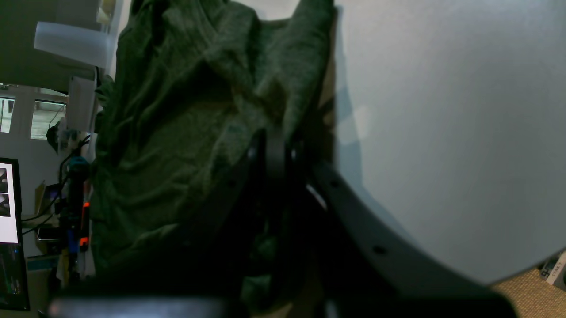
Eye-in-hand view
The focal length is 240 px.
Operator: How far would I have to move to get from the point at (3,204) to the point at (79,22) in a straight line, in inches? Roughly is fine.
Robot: 25 inches
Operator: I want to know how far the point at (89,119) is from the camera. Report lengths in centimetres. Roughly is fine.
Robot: 71 centimetres
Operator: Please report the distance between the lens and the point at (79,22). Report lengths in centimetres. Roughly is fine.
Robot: 63 centimetres
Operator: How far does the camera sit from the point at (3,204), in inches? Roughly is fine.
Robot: 30 inches
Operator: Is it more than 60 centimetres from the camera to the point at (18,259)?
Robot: yes
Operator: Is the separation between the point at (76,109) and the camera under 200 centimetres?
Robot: yes
